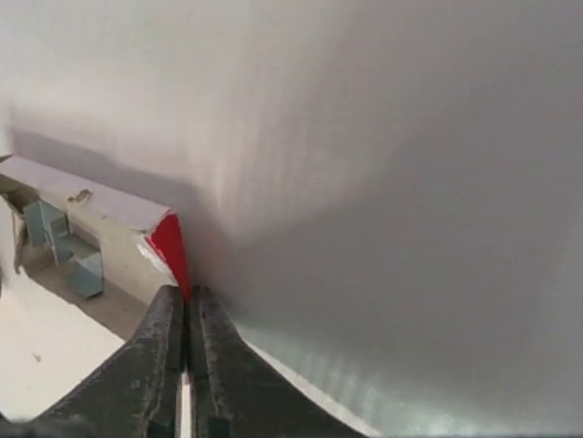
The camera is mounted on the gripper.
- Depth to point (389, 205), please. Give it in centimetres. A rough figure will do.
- About 11cm.
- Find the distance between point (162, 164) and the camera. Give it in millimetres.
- Estimated at 138mm.
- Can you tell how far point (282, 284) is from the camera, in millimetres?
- I'd say 129mm.
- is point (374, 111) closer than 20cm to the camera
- Yes.
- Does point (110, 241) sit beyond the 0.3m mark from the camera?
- No.
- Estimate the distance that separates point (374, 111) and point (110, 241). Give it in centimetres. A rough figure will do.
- I'd say 8cm.
